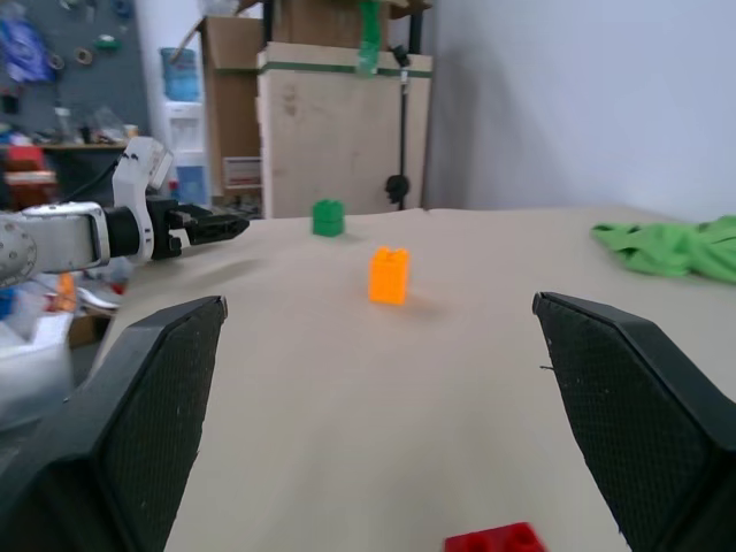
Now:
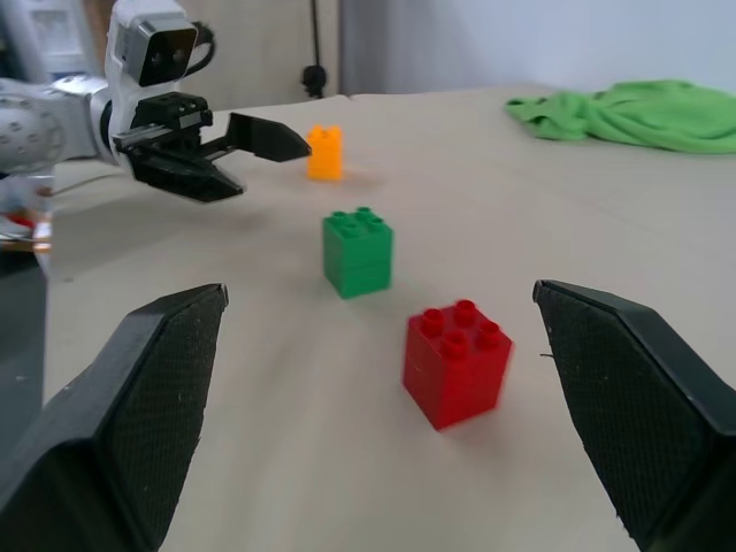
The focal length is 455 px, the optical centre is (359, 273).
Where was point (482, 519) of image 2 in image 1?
out of view
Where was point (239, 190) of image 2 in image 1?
moved
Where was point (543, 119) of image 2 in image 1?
[635, 250]
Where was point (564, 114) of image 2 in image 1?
[660, 247]
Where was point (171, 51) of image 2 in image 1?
moved
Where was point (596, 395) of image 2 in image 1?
on the gripper
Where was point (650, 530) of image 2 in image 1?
on the gripper
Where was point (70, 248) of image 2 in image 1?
hidden
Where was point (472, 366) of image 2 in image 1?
out of view
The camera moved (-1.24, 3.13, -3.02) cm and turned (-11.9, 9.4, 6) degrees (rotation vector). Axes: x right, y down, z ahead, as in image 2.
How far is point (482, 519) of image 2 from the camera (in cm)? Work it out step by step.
Same point in image 1: out of view, so can't triangulate
Estimated depth ≈ 15.4 cm
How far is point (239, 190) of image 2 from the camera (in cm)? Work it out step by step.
Same point in image 1: it moved, so can't triangulate
Estimated depth ≈ 30.6 cm
